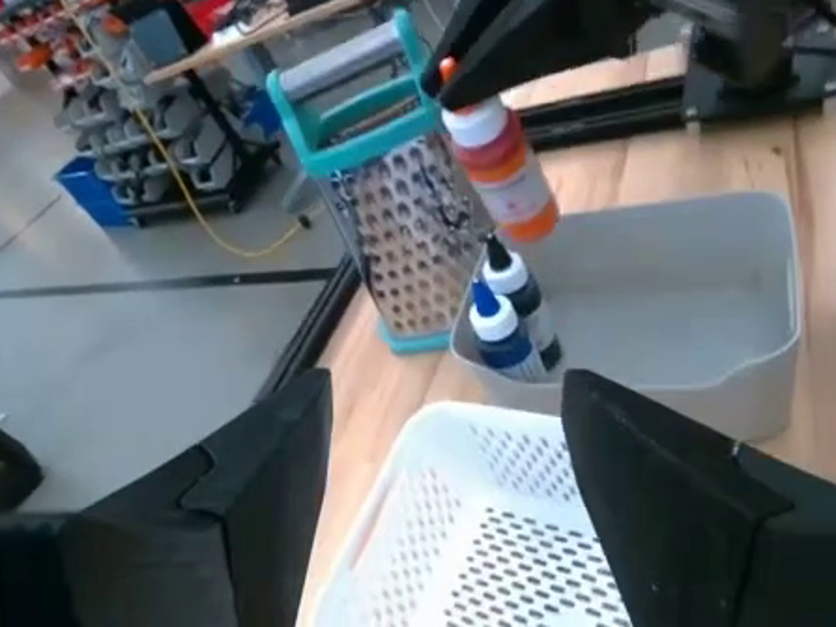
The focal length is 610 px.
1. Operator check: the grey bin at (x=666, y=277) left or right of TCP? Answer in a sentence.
Compared with the jaws, the grey bin is off to the right.
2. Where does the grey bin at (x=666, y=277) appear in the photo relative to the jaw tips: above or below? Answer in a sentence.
The grey bin at (x=666, y=277) appears above the jaw tips in the photo.
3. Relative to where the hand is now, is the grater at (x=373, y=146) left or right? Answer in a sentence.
With the gripper as reference, the grater at (x=373, y=146) sits to the left.
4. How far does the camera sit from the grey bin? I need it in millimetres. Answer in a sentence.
From the lens, the grey bin is about 442 millimetres away.
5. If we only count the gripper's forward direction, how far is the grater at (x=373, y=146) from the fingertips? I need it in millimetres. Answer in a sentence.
Depth-wise, along the approach, the grater at (x=373, y=146) lies in front of the fingers by 329 millimetres.
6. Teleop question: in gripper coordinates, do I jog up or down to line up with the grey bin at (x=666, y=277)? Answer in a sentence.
To aim directly at the grey bin at (x=666, y=277), the end effector must shift, in its own frame, down.
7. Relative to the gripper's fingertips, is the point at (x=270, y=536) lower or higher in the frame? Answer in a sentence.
In the frame, the point at (x=270, y=536) appears lower than the gripper's fingertips.
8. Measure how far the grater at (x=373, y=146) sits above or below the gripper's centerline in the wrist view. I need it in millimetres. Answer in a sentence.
The up/down offset of the grater at (x=373, y=146) from the tool axis, in the end effector's frame, is 9 millimetres up.
